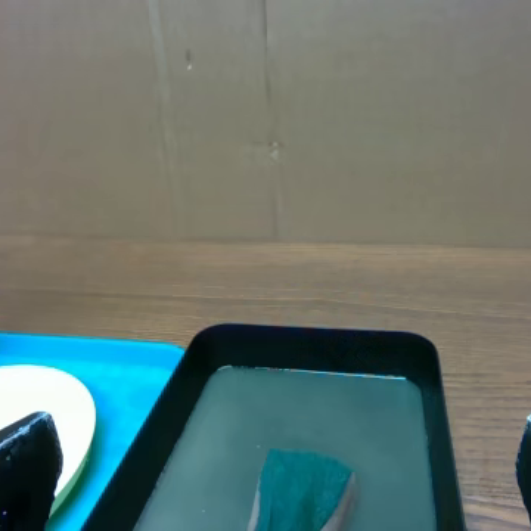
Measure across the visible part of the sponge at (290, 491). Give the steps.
True size ~ 4.7 cm
Edges: (258, 488), (343, 497)
Size in the image = sqrt((343 - 258)**2 + (497 - 488)**2) = 85 px
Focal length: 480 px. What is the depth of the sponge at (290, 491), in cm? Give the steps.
Distance = focal length * true size / size in the image = 480 * 4.7 / 85 = 26.5 cm
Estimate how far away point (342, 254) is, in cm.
60.3
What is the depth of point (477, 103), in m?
0.537
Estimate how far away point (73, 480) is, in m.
0.298
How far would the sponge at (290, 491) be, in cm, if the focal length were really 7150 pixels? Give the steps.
Distance = focal length * true size / size in the image = 7150 * 4.7 / 85 = 395.4 cm
